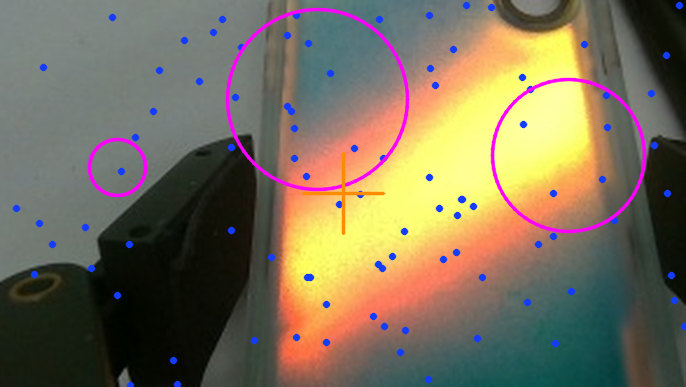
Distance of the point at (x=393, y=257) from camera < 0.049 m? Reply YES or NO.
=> NO
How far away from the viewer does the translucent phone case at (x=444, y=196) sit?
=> 0.088 m
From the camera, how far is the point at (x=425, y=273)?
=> 0.085 m
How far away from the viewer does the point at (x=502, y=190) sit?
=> 0.086 m
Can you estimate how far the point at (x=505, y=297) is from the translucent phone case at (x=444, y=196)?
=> 0.020 m
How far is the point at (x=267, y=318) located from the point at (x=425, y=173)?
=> 0.037 m
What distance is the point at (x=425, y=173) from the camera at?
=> 0.089 m
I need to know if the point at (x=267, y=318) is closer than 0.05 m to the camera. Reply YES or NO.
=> NO
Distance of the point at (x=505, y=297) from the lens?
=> 0.082 m
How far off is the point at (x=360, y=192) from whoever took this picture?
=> 0.090 m
